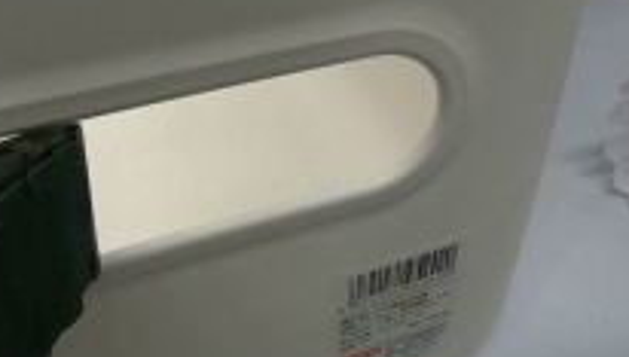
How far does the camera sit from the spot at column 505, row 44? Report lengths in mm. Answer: I'd estimate 111 mm.
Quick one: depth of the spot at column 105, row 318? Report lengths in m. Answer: About 0.116 m.
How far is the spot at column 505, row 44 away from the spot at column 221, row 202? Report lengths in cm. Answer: Roughly 14.4 cm.
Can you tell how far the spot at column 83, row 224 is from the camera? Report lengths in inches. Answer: Maybe 3.3 in.
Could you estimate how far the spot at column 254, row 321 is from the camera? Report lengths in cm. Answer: About 13.2 cm.
